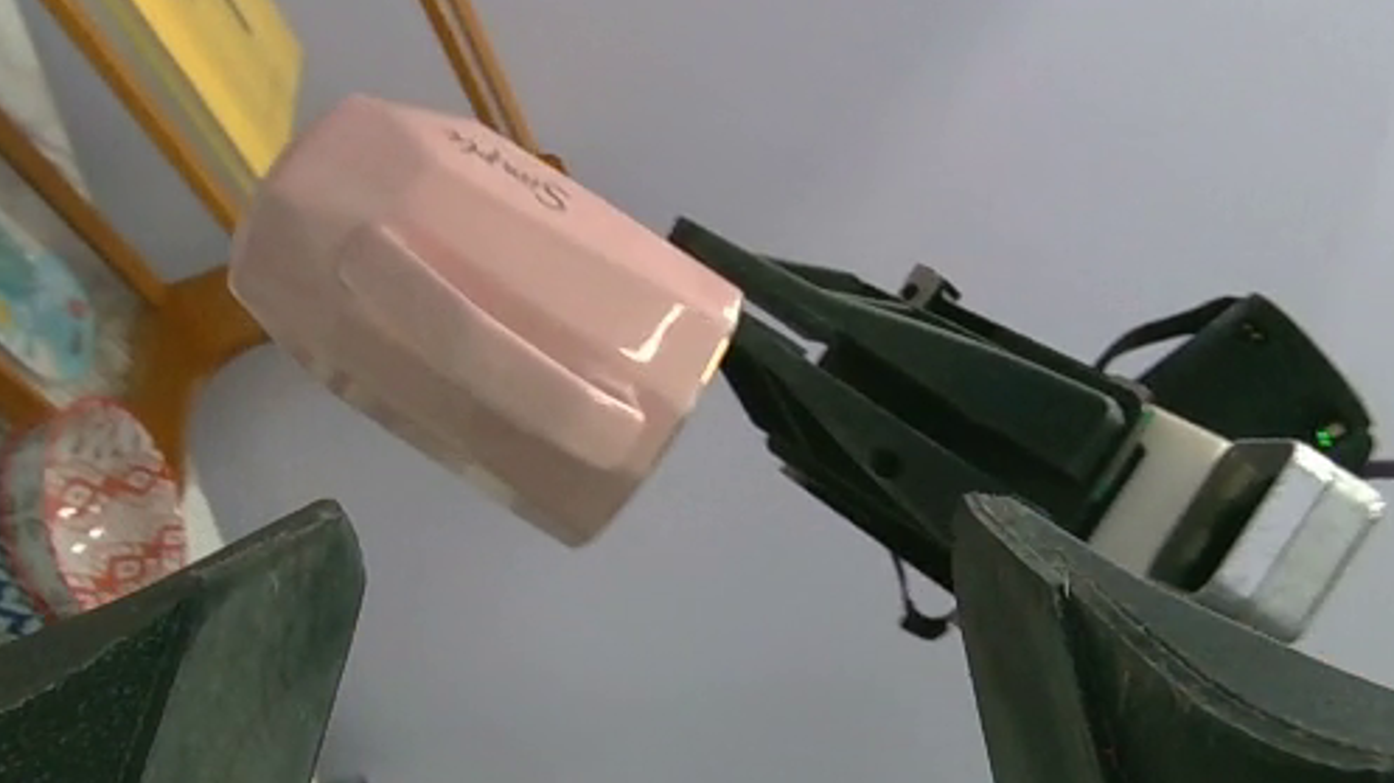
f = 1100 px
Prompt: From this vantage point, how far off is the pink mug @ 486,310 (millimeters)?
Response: roughly 241 millimeters

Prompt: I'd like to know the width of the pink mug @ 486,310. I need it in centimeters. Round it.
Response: roughly 7 centimeters

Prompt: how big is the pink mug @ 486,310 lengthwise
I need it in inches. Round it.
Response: roughly 4 inches

